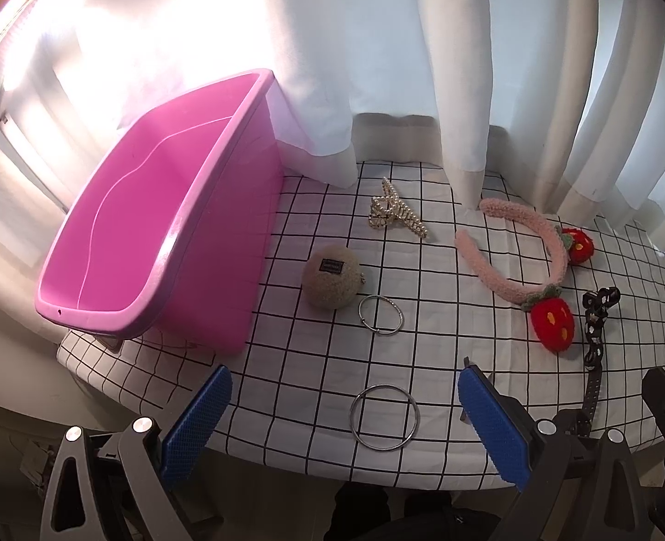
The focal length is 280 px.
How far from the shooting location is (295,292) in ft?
1.14

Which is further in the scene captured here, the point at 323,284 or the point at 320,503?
the point at 320,503

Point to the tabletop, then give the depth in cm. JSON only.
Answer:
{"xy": [461, 347], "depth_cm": 28.2}

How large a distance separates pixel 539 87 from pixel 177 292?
1.419 feet

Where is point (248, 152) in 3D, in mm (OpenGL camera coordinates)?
(-92, 130, -282)

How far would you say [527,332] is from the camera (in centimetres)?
27.4

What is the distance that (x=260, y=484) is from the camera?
30.00 inches

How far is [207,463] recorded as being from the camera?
0.82m

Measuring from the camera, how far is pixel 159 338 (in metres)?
0.34

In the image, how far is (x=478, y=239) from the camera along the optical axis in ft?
1.13

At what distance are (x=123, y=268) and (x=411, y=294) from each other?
1.324 feet

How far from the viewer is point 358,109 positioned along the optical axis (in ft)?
1.21

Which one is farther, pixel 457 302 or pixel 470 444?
pixel 457 302

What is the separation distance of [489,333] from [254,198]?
31.5 cm

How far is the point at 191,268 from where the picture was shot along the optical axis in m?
0.20

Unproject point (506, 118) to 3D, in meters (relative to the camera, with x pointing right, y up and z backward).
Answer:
(0.247, 0.226, -0.311)

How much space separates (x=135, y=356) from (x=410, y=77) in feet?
1.83

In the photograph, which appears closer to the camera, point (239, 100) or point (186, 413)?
point (186, 413)
